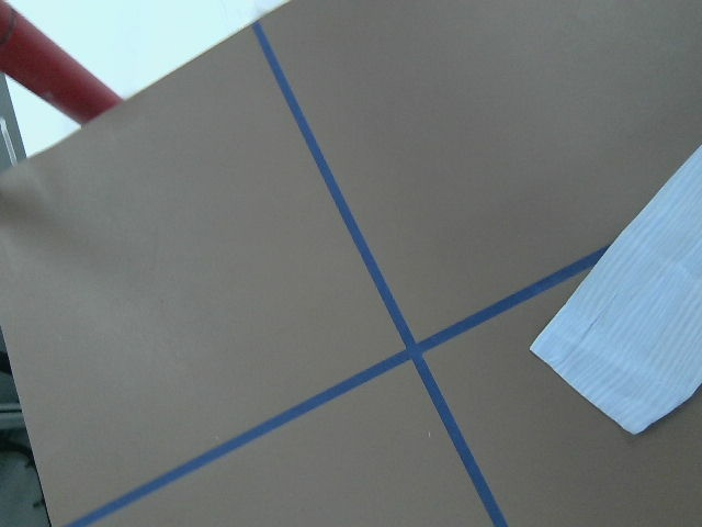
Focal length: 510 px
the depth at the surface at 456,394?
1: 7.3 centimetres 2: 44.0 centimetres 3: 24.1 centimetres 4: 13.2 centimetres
2
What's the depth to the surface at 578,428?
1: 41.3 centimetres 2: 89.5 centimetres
1
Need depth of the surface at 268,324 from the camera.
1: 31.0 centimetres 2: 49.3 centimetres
2
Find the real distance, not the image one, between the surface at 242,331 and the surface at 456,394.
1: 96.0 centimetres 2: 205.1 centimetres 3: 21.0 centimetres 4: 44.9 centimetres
3
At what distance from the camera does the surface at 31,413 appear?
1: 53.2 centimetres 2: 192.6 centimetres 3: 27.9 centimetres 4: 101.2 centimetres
1
